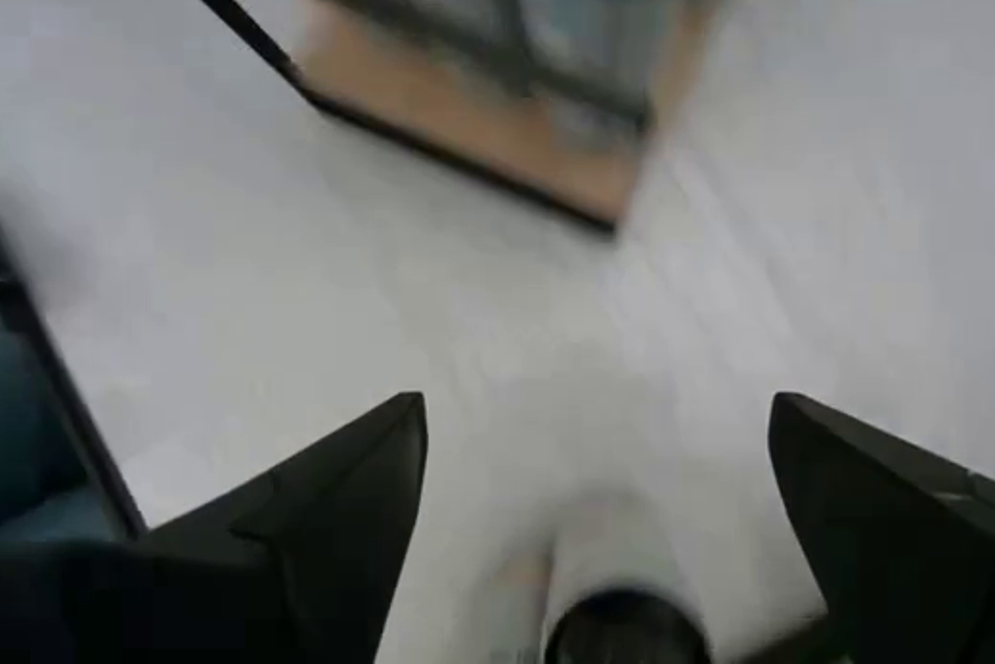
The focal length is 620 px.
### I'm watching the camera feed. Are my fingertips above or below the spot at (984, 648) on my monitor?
Above.

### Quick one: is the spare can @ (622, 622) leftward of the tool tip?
No.

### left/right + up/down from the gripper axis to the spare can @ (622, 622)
1.4 cm right, 11.5 cm down.

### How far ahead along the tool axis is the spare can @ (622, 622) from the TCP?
6.6 cm.

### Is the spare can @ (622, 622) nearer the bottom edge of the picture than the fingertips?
Yes.

